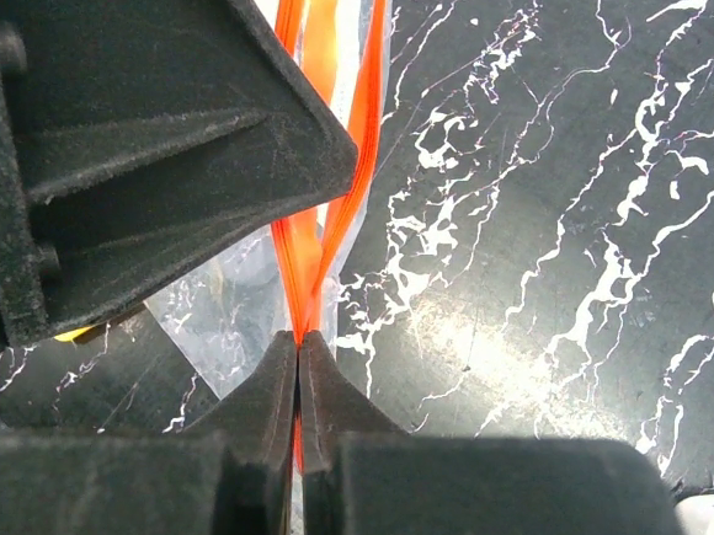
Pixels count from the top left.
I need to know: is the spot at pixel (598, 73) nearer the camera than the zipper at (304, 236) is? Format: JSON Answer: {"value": false}
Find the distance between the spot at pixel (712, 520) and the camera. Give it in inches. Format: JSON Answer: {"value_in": 10.0}
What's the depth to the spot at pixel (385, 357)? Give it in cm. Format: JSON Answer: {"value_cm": 32.7}
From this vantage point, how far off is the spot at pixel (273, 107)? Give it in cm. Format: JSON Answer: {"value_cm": 10.2}
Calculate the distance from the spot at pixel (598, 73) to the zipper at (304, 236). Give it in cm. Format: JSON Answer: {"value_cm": 29.9}
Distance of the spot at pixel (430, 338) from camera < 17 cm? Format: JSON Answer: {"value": false}
